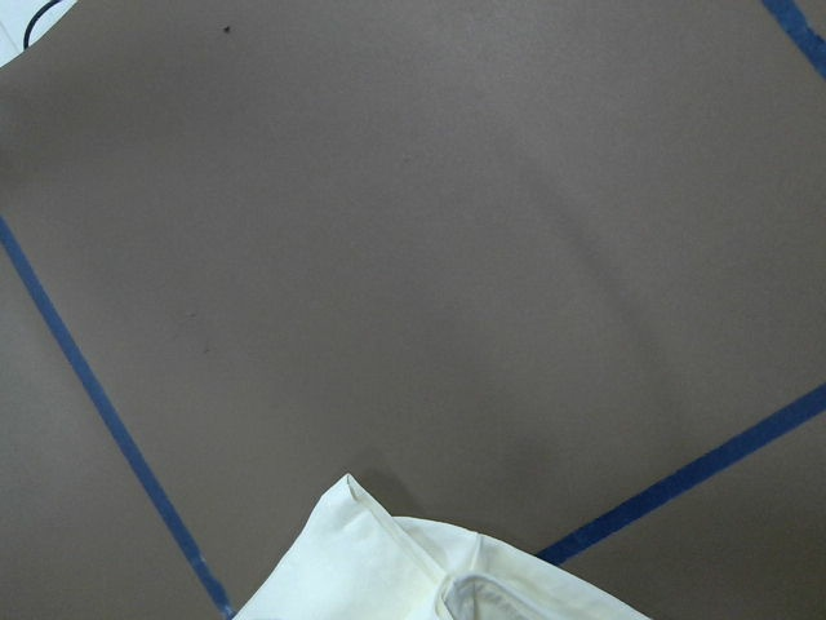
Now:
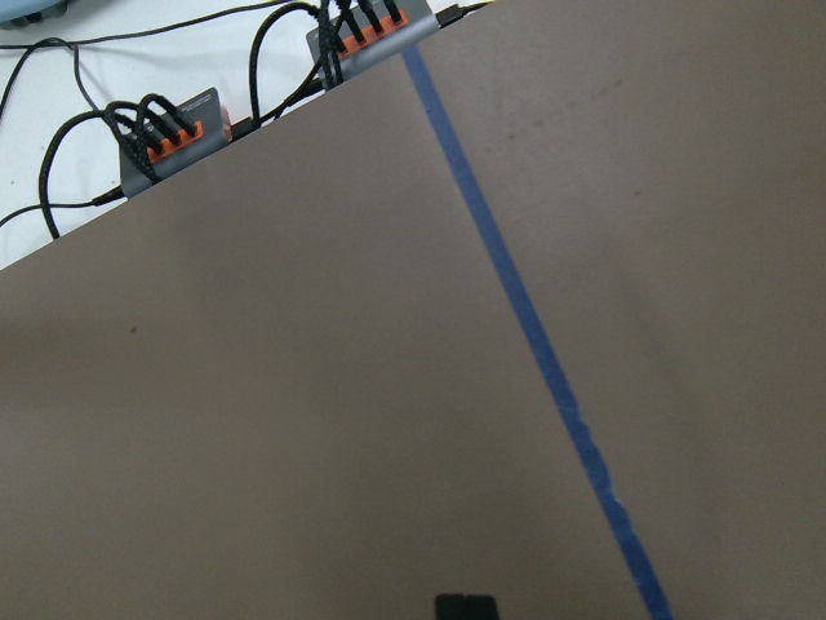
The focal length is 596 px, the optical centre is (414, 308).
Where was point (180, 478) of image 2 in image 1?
[318, 167]
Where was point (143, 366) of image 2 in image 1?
[248, 66]
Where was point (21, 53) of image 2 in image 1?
out of view
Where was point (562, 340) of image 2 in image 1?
out of view
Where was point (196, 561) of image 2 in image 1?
[357, 242]
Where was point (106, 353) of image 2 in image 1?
[203, 66]
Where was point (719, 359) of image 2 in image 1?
out of view
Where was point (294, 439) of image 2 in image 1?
[435, 89]
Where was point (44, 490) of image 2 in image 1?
[173, 224]
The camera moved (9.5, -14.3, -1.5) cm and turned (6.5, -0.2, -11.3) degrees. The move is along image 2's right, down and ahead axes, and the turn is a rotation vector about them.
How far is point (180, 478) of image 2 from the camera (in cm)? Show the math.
Same point in image 1: (318, 167)
Lens distortion: small
Without the rotation = (318, 167) rotated by (-6.5, 0.2, 11.3) degrees = (344, 221)
Shift in y = 221 - 478 = -257 px
Pixels from centre = 221 - 308 = -87 px
Depth = (focal length × move down - pixels from centre × move ahead) / shift = (596 × (-14.3) - (-87) × (-1.5)) / (-257) = (-8522.8 - 130.5) / (-257) = -8653.3 / (-257) = 33.7 cm
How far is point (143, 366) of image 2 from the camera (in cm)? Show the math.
Same point in image 1: (248, 66)
Lens distortion: small
Without the rotation = (248, 66) rotated by (-6.5, 0.2, 11.3) degrees = (299, 115)
Shift in y = 115 - 366 = -251 px
Pixels from centre = 115 - 308 = -193 px
Depth = (focal length × move down - pixels from centre × move ahead) / shift = (596 × (-14.3) - (-193) × (-1.5)) / (-251) = (-8522.8 - 289.5) / (-251) = -8812.3 / (-251) = 35.1 cm
